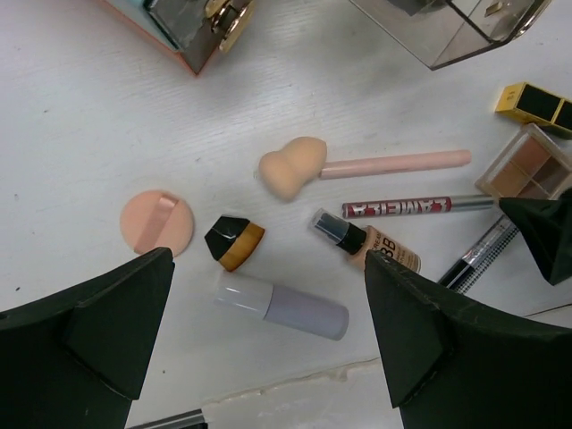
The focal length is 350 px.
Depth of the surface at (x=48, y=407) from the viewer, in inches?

2.9 in

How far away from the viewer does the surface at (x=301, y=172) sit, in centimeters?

26.7 cm

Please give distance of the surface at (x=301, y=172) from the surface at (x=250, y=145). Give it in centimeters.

5.5 cm

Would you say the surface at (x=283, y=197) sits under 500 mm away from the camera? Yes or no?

yes

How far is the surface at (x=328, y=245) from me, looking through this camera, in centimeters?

31.3 cm

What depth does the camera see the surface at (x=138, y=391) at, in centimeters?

11.7 cm

